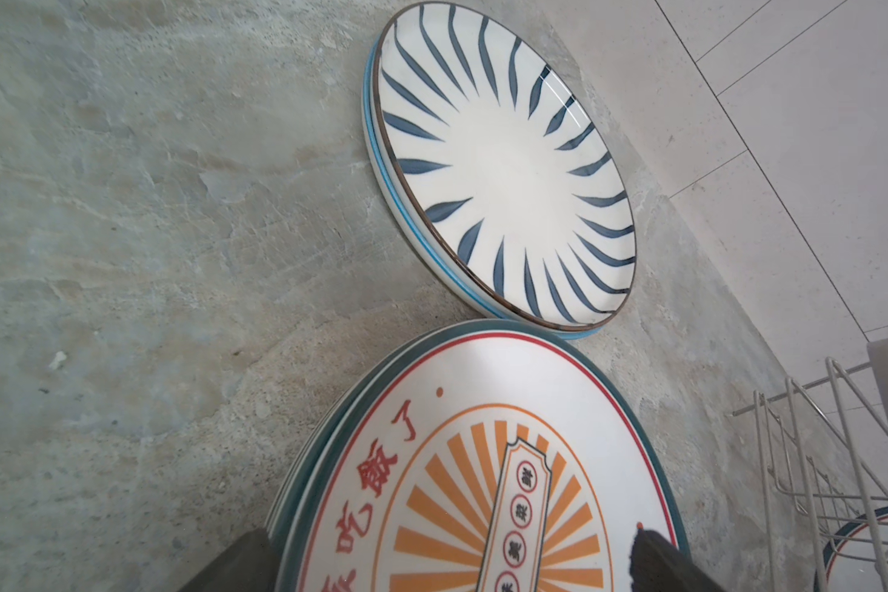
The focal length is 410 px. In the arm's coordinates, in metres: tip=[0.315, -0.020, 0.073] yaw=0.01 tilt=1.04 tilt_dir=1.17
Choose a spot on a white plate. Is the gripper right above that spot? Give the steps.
White plate: pixel (499, 158)
Spot straight below the gripper: (376, 550)
Error right in the picture ≈ 0.070 m
Error up in the picture ≈ 0.195 m
Picture right, in the arm's axes = (cos(yaw), sin(yaw)) = (cos(0.01), sin(0.01)) = (1.000, 0.010)
Picture up, in the arm's axes = (-sin(yaw), cos(yaw)) = (-0.010, 1.000)
Move = error right × picture right + error up × picture up = 0.070 × (1.000, 0.010) + 0.195 × (-0.010, 1.000) = (0.068, 0.196) m
Target = tip + move = (0.315, -0.020) + (0.068, 0.196) = (0.383, 0.176) m
Distance to move = √(0.068² + 0.196²) = 0.207 m
Lined up (within 0.02 m)? 0.207 ≥ 0.02, so no
